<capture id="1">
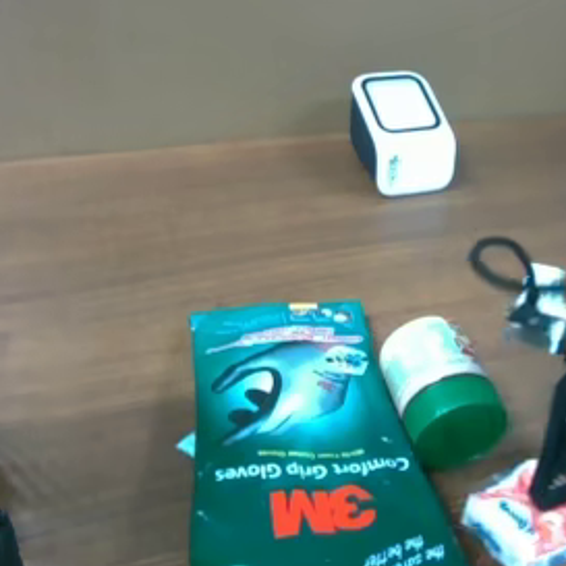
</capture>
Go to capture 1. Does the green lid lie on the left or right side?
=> right
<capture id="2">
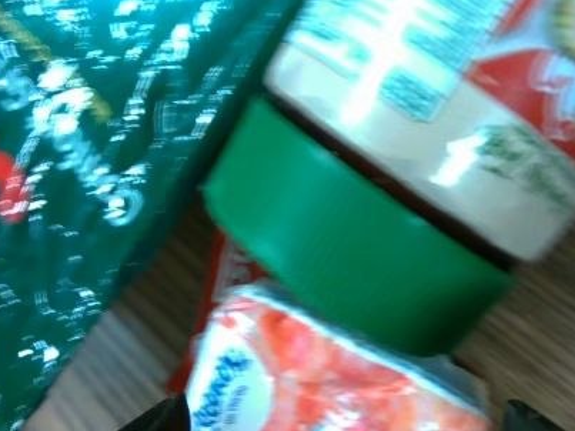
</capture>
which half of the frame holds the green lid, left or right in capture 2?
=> right
